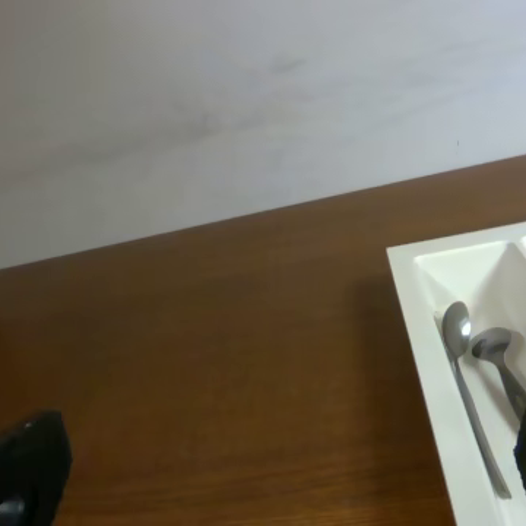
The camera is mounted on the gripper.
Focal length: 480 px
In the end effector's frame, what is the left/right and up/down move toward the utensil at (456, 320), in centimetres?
To center the utensil at (456, 320) on the tool axis, the gripper moves 11.0 cm right and 10.6 cm down.

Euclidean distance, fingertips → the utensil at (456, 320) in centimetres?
The utensil at (456, 320) is located 25.7 cm from the end effector's fingertips.

